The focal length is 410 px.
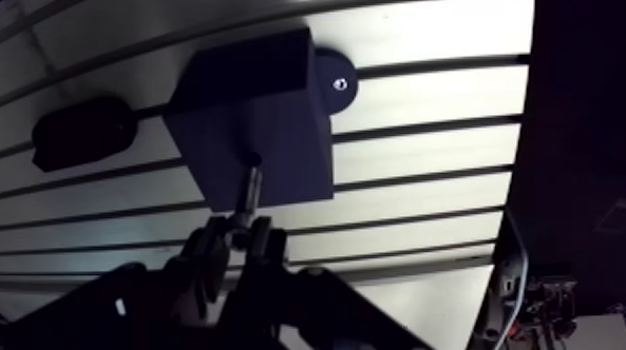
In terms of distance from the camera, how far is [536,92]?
1.29 meters

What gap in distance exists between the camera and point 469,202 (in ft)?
1.09

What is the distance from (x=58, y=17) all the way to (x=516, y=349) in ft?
9.77

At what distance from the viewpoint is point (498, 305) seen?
440 mm

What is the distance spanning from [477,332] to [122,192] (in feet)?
1.62

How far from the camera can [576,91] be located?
1.28 metres

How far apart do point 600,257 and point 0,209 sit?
282.7 centimetres

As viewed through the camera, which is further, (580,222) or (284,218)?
(580,222)

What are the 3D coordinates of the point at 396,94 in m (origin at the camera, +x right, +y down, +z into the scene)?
(0.055, -0.054, 0.261)

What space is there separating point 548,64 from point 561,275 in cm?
156.2

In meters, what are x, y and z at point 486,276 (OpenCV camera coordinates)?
(0.186, 0.108, 0.397)

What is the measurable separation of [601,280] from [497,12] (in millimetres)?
2948

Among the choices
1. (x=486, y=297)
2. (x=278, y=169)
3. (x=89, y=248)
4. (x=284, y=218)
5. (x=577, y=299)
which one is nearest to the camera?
(x=278, y=169)

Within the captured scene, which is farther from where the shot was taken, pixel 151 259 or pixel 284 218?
pixel 151 259

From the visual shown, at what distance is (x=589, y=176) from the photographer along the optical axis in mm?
1590

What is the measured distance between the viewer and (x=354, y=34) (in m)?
0.23

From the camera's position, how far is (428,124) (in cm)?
28.4

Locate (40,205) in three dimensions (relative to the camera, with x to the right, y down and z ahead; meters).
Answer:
(-0.282, 0.028, 0.349)

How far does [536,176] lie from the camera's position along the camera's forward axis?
159.5 cm

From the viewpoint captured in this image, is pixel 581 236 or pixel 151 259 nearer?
pixel 151 259

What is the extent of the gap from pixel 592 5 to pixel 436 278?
1.24 m

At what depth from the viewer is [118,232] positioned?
375 mm

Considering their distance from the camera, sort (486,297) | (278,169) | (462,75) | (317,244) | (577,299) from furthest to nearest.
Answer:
(577,299)
(486,297)
(317,244)
(462,75)
(278,169)
